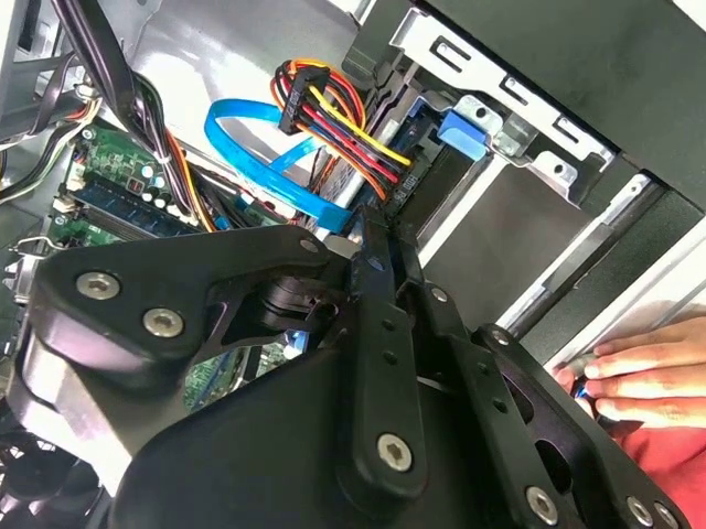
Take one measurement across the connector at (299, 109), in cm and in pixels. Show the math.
True size ~ 2.5 cm
Endpoints: (290, 134), (315, 67)
Size in the image = sqrt((315 - 290)**2 + (134 - 67)**2) = 72 px
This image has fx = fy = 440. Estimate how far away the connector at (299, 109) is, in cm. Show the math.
Depth = focal length * true size / size in the image = 440 * 2.5 / 72 = 15.3 cm
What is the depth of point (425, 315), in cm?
11.6
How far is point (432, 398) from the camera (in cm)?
8.8
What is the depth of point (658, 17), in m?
0.119
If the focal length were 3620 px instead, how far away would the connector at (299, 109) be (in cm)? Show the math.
Depth = focal length * true size / size in the image = 3620 * 2.5 / 72 = 125.7 cm
